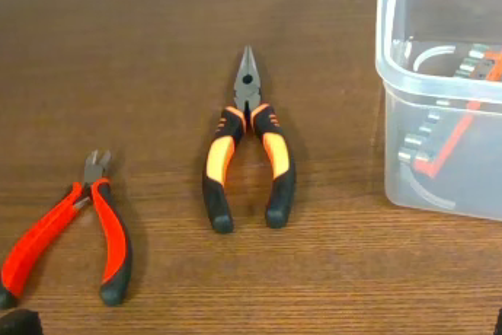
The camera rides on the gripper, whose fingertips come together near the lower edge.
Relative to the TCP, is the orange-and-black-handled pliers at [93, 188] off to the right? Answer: No.
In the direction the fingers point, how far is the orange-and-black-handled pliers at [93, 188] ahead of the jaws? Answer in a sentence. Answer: Only counting the approach direction, the orange-and-black-handled pliers at [93, 188] are forward of the fingertip plane by 6.9in.
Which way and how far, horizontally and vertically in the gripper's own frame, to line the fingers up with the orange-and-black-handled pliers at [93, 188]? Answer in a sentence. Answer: Aligning the claw with the orange-and-black-handled pliers at [93, 188] in the gripper frame takes 4.2in to the left and 2.5in down.
